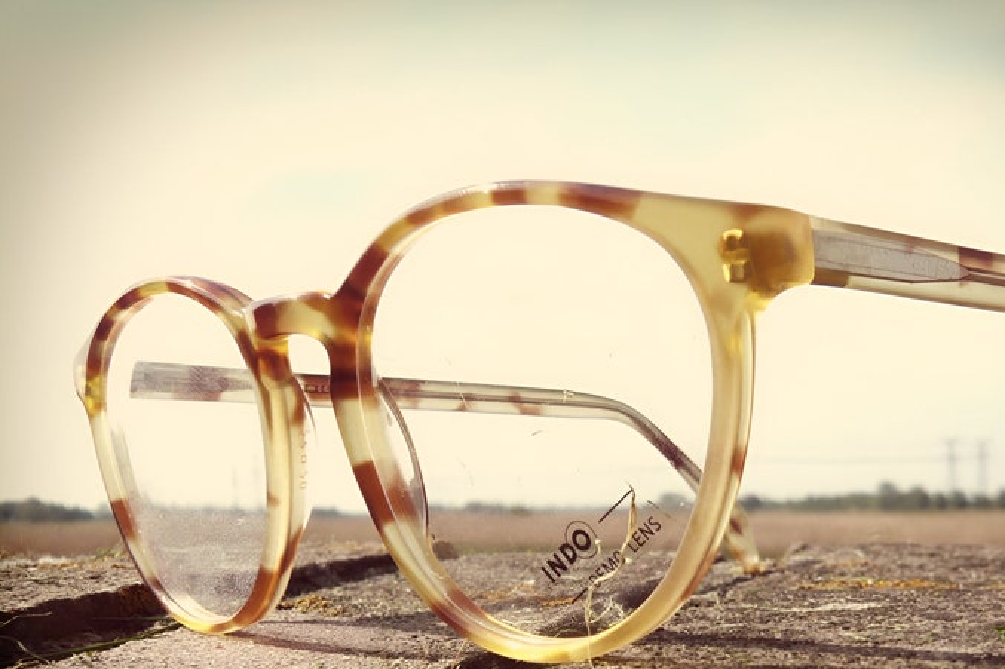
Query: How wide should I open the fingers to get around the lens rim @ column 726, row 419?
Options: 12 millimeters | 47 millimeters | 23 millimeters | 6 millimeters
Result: 47 millimeters
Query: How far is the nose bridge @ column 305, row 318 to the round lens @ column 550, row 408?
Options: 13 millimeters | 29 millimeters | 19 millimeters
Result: 29 millimeters
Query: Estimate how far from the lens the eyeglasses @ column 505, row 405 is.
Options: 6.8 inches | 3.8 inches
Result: 6.8 inches
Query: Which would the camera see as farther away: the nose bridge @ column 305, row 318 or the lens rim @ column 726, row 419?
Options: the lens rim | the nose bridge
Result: the nose bridge
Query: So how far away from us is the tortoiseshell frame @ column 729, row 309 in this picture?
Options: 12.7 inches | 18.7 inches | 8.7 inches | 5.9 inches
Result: 5.9 inches
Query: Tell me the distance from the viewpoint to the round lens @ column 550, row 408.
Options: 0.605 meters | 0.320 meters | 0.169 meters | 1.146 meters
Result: 0.169 meters
